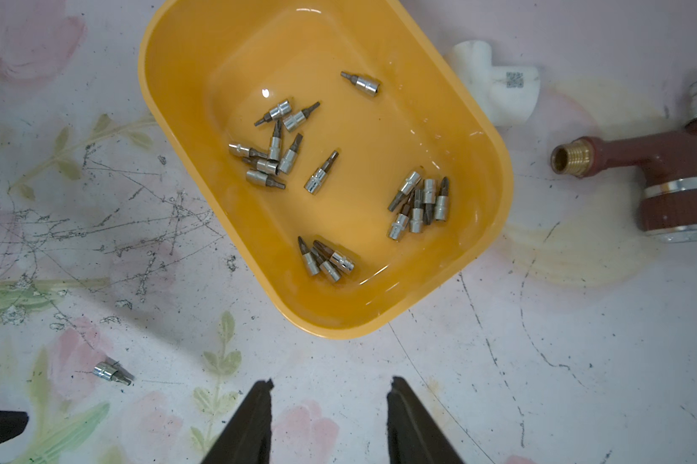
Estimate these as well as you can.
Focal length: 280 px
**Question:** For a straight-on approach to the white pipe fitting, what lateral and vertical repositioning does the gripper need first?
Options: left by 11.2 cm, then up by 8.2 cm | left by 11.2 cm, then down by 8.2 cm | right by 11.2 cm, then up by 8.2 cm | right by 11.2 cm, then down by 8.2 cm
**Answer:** right by 11.2 cm, then up by 8.2 cm

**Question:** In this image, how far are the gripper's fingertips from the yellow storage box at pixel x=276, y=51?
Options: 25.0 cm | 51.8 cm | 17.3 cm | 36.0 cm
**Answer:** 25.0 cm

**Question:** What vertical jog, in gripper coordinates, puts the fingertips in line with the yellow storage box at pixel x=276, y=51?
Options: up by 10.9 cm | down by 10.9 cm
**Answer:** up by 10.9 cm

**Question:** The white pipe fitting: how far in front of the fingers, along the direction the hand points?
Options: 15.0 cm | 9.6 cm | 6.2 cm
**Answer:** 15.0 cm

